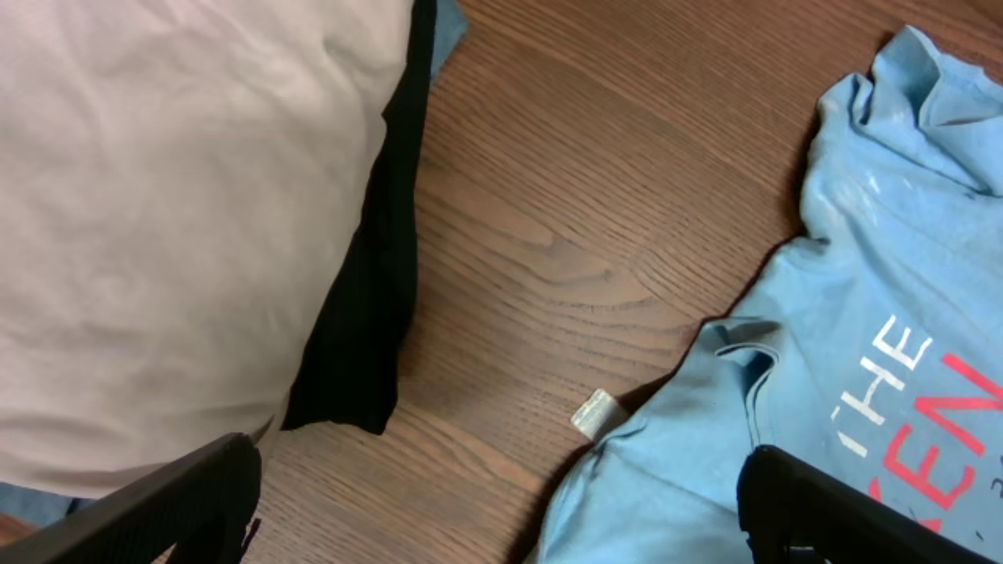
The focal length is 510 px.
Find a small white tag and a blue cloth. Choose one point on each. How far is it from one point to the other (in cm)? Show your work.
Small white tag: pixel (601, 415), depth ≈ 29.3 cm
Blue cloth: pixel (843, 373), depth ≈ 30.5 cm
Difference in the image plane ≈ 15.1 cm
Depth difference = 30.5 − 29.3 = 1.2 cm
Straight-line distance = √(difference in the image plane² + depth difference²) = √(15.1² + 1.2²) = 15.1 cm
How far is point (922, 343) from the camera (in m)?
0.309
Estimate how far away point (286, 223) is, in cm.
16.7
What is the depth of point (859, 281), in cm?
30.4
